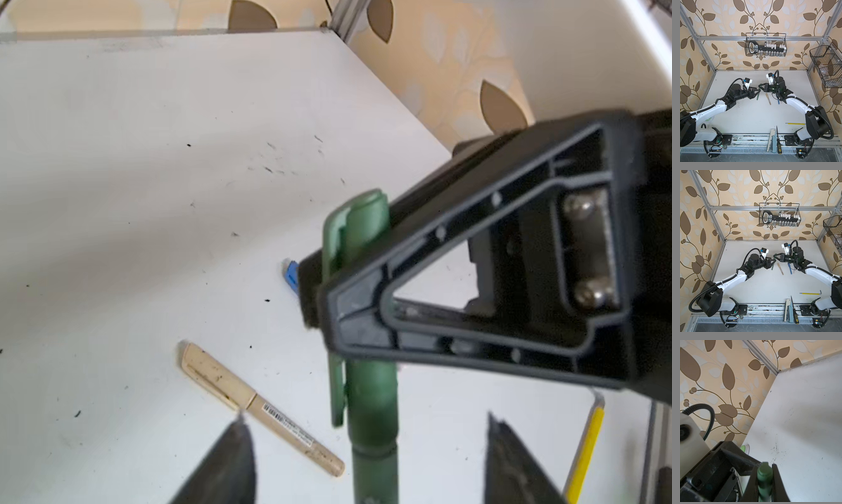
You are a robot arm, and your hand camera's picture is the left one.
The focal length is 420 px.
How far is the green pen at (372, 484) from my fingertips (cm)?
1.3 centimeters.
